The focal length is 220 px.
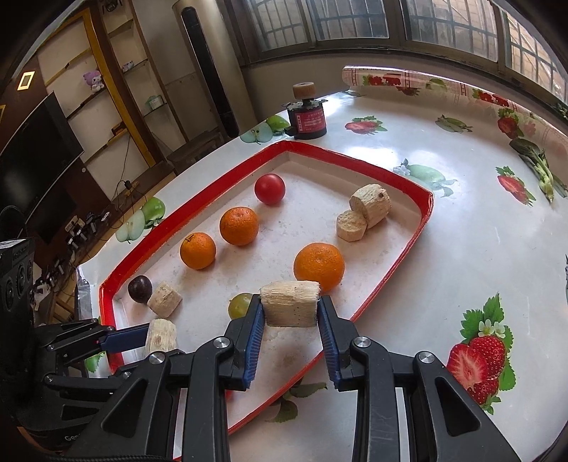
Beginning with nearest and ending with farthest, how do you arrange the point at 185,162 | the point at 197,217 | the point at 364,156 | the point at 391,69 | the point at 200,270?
the point at 200,270 → the point at 197,217 → the point at 364,156 → the point at 391,69 → the point at 185,162

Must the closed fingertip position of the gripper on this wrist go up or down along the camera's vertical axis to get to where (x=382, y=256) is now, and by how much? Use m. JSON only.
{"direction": "up", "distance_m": 0.028}

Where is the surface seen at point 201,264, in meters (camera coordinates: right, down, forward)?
(-0.079, 0.017, 0.184)

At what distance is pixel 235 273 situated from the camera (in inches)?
7.23

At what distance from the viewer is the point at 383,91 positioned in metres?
0.389

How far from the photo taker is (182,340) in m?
0.153

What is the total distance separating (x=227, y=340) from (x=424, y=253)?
160mm

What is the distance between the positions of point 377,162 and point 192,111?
77.71 inches

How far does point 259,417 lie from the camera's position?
109 mm

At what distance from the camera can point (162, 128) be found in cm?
146.9

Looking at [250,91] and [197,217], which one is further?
[250,91]

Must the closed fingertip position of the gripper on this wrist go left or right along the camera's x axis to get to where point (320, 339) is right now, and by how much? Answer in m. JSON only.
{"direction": "right", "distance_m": 0.019}

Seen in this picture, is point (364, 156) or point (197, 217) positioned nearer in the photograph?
point (197, 217)

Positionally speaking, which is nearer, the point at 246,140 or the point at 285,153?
the point at 285,153

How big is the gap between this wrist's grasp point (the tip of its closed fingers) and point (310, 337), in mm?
30

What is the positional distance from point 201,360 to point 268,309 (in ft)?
0.171

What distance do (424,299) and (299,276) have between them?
3.73 inches

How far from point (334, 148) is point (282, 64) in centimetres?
160.4

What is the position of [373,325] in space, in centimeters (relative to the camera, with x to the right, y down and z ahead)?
(5.7, 5.5, 13.4)

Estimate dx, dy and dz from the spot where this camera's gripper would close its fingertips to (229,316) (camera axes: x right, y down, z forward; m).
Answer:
(-0.048, 0.019, 0.030)

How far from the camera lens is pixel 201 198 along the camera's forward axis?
23.1cm

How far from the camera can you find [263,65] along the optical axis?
1370 millimetres

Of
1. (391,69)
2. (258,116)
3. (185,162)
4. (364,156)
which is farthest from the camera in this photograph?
(258,116)

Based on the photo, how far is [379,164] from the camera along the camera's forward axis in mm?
242

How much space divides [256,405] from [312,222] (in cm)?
15.9

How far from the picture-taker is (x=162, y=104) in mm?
1321

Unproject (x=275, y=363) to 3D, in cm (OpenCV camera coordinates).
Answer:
(-0.9, 7.9, 13.1)
